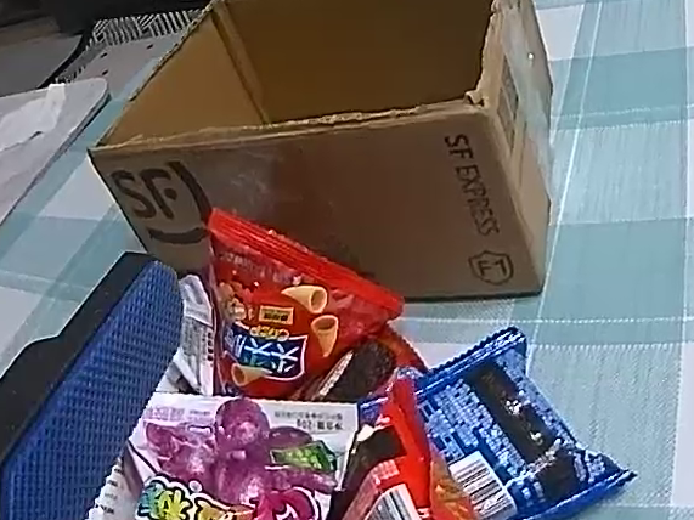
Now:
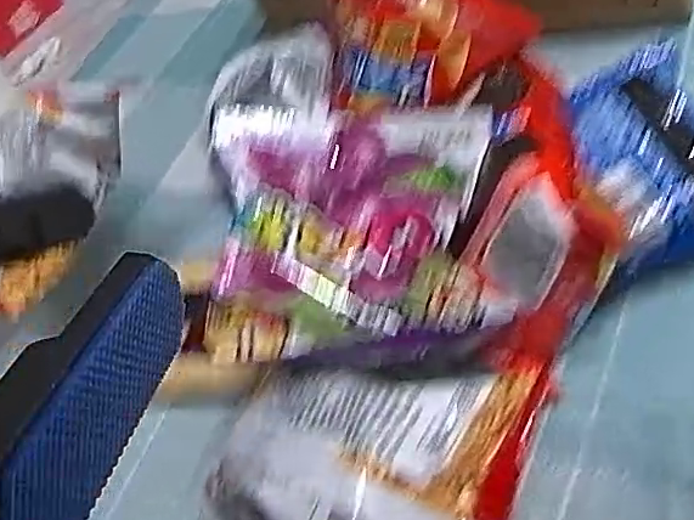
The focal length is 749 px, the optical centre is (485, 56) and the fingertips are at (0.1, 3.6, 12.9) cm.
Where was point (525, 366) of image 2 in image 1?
out of view
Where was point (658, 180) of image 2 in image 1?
[504, 466]
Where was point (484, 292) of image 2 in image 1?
out of view
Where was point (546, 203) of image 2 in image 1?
[405, 501]
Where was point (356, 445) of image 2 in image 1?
out of view
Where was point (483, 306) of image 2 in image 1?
out of view
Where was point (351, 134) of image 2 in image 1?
[236, 407]
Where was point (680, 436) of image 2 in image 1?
out of view
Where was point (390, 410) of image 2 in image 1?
out of view
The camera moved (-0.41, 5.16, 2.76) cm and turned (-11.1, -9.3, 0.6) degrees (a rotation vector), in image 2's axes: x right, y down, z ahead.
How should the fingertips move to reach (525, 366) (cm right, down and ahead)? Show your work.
In image 1: out of view, so can't triangulate
Estimated depth ≈ 17.1 cm
Right of the camera ≈ 1.0 cm
Down from the camera ≈ 7.5 cm
From the fingertips = (right, down, depth) − fingertips = (1.0, 7.5, 17.1) − (0.1, 3.6, 12.9) = (0.9, 3.9, 4.2) cm
Between the fingers? no
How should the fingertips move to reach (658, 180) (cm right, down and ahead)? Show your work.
In image 1: (504, 466)
Lens distortion: too large to triangulate
Estimated depth ≈ 19.9 cm
Right of the camera = (x − centre x) × depth / focal length = (658 − 485) × 19.9 / 749 = 4.6 cm
Down from the camera = (y − centre y) × depth / focal length = (180 − 56) × 19.9 / 749 = 3.3 cm
From the fingertips = (right, down, depth) − fingertips = (4.6, 3.3, 19.9) − (0.1, 3.6, 12.9) = (4.5, -0.3, 7.0) cm
Between the fingers? no
